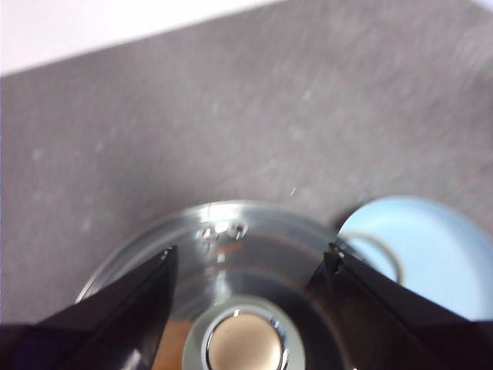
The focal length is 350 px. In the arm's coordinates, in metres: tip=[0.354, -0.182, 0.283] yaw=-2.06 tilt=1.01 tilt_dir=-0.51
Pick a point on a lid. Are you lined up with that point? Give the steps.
Lid: at (232, 246)
Going straight down, the gripper lands at: (248, 319)
Offset right in the picture ≈ -0.013 m
Offset up in the picture ≈ 0.084 m
Picture right, in the arm's axes = (cos(yaw), sin(yaw)) = (cos(-2.06), sin(-2.06)) = (-0.470, -0.883)
Picture up, in the arm's axes = (-sin(yaw), cos(yaw)) = (0.883, -0.470)
Move = offset right × picture right + offset up × picture up = -0.013 × (-0.470, -0.883) + 0.084 × (0.883, -0.470) = (0.080, -0.028) m
Goal = tip + move = (0.354, -0.182) + (0.080, -0.028) = (0.434, -0.210) m
Length of the move = √(0.080² + (-0.028)²) = 0.085 m
Lined up (within 0.02 m)? 0.085 ≥ 0.02, so no
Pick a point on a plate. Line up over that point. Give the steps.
Plate: at (432, 254)
Going straight down, the gripper lands at: (248, 319)
Offset right in the picture ≈ 0.226 m
Offset up in the picture ≈ 0.131 m
Picture right, in the arm's axes = (cos(yaw), sin(yaw)) = (cos(-2.06), sin(-2.06)) = (-0.470, -0.883)
Picture up, in the arm's axes = (-sin(yaw), cos(yaw)) = (0.883, -0.470)
Move = offset right × picture right + offset up × picture up = 0.226 × (-0.470, -0.883) + 0.131 × (0.883, -0.470) = (0.009, -0.261) m
Goal = tip + move = (0.354, -0.182) + (0.009, -0.261) = (0.363, -0.443) m
Length of the move = √(0.009² + (-0.261)²) = 0.261 m
Lined up already (within 0.02 m)? 0.261 ≥ 0.02, so no
